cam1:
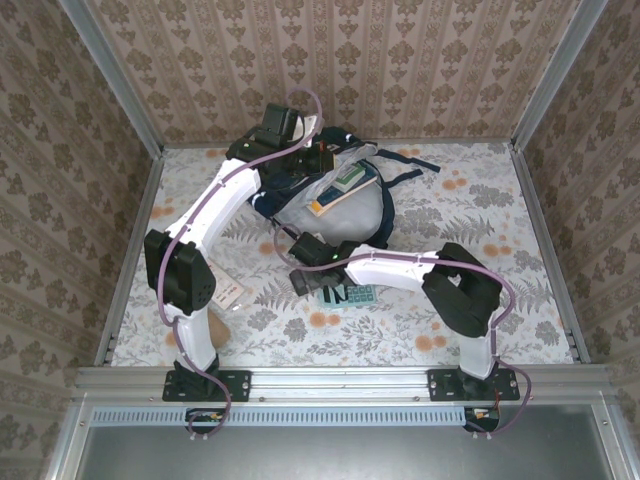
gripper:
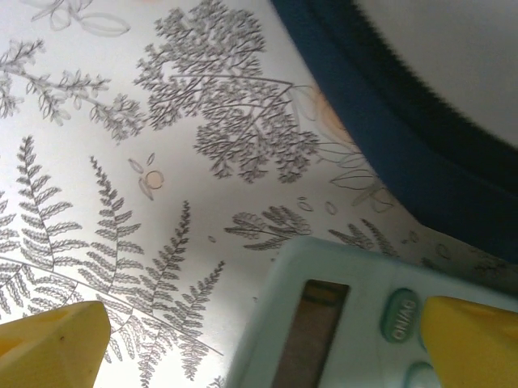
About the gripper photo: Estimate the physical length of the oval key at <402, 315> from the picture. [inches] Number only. 0.7
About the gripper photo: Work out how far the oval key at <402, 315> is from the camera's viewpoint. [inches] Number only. 3.9
